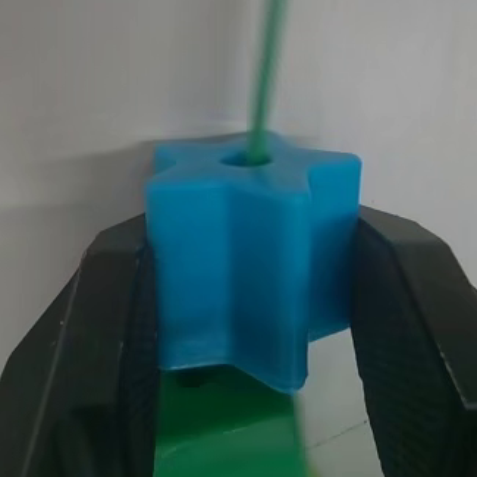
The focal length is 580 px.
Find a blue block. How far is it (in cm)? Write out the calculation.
Pixel: (250, 241)
Opposite edges: (155, 254), (349, 269)
Size in pixels = √((349 - 155)² + (269 - 254)²) = 195 px
Physical size ≈ 2.9 cm
Depth = focal length × physical size / size in pixels = 580 × 2.9 / 195 = 8.6 cm
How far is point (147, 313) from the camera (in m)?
0.077
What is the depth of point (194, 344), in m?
0.085
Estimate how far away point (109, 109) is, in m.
0.100
